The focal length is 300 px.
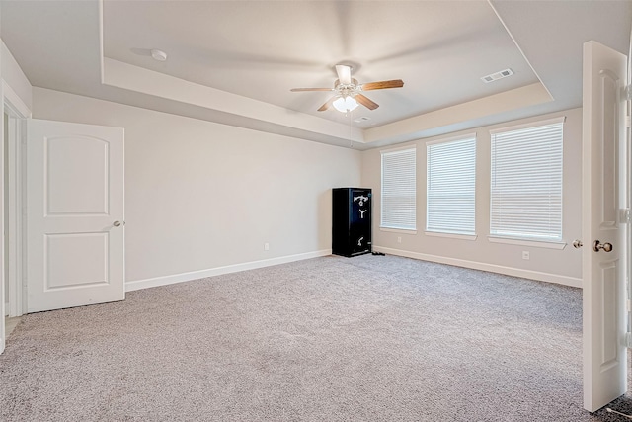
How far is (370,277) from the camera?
446 centimetres

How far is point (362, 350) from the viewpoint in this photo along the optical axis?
7.47 feet

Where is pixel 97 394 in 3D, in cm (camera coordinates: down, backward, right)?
(107, -175, -127)

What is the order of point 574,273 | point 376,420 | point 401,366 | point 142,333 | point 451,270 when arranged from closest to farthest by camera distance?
1. point 376,420
2. point 401,366
3. point 142,333
4. point 574,273
5. point 451,270

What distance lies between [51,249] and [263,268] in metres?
2.74

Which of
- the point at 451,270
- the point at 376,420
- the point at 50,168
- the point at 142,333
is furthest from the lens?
the point at 451,270

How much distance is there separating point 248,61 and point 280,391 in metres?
3.08

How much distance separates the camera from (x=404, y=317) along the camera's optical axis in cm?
292

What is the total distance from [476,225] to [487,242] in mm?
315

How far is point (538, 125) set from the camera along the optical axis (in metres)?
4.27

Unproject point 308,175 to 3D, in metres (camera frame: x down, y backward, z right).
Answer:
(-0.70, -5.88, -0.15)

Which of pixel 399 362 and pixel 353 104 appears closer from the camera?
pixel 399 362

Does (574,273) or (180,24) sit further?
(574,273)

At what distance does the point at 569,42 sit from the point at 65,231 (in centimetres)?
494

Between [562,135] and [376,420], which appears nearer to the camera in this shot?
[376,420]

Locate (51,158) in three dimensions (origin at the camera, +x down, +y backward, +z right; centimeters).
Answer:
(-54, -310, -273)

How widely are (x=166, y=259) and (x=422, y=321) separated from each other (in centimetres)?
337

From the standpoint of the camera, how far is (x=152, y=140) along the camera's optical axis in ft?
13.2

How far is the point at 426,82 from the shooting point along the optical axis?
148 inches

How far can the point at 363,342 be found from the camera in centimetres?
240

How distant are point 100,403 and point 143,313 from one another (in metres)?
1.46

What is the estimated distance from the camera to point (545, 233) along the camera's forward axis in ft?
14.0

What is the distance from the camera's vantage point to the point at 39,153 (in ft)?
9.99
